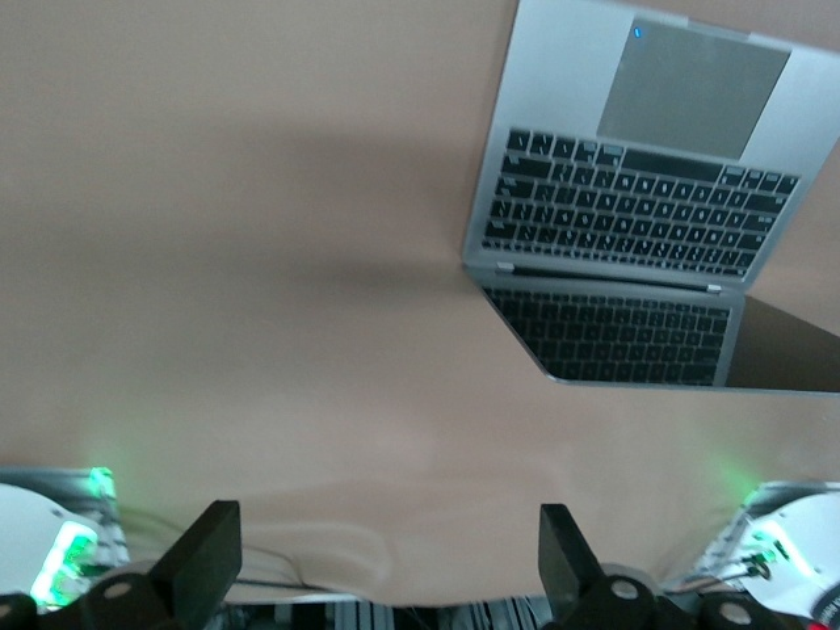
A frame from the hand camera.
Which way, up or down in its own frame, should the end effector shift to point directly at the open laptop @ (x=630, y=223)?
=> up
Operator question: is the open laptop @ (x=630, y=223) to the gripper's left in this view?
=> No
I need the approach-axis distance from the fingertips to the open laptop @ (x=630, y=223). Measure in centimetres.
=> 29.4
